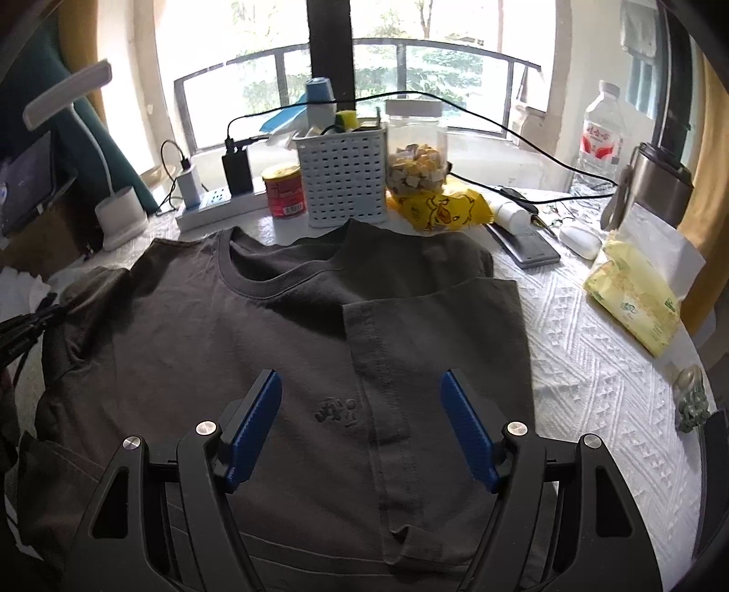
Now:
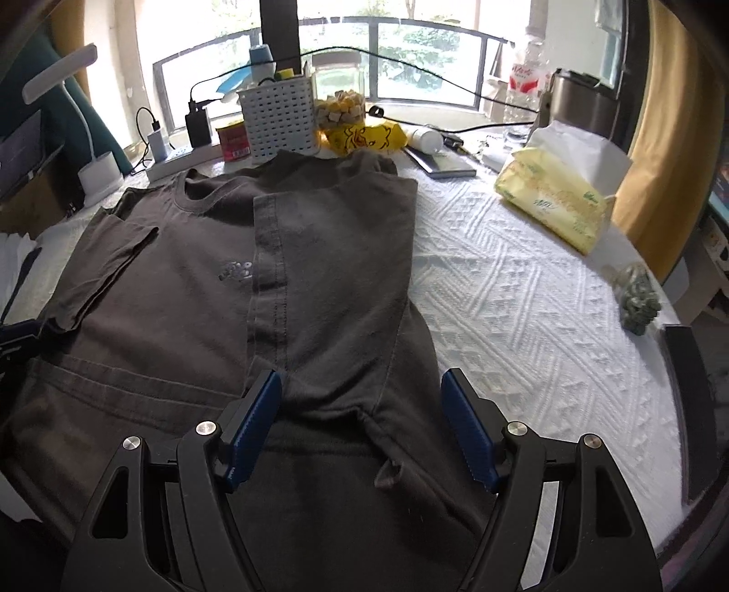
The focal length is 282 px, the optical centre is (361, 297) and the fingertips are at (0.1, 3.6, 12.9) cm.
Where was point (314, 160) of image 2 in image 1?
[392, 237]
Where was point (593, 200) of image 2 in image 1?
[672, 308]
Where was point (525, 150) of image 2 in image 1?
[614, 243]
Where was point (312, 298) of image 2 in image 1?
[444, 458]
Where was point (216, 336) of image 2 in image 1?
[332, 496]
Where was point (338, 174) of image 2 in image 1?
[435, 270]
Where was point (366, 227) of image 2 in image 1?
[486, 361]
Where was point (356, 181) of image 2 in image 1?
[465, 290]
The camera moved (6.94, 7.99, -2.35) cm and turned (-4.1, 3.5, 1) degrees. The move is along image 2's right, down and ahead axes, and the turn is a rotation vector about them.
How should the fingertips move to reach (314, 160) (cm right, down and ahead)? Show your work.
Same point in image 1: (392, 237)
Lens distortion: too large to triangulate
Depth by eye ≈ 30.0 cm
Right of the camera ≈ -5.6 cm
Down from the camera ≈ -16.1 cm
Offset = (right, down, depth) - fingertips = (-5.6, -16.1, 30.0) - (0.1, 3.6, 12.9) = (-5.7, -19.7, 17.1) cm
If I closed now, would that point be between the fingertips? no
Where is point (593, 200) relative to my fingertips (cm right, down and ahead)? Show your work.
Same point in image 1: (672, 308)
Lens distortion: too large to triangulate
Depth by eye ≈ 17.3 cm
Right of the camera ≈ 20.4 cm
Down from the camera ≈ -8.6 cm
Offset = (right, down, depth) - fingertips = (20.4, -8.6, 17.3) - (0.1, 3.6, 12.9) = (20.3, -12.2, 4.4) cm
If I closed now, would that point be between the fingertips? no
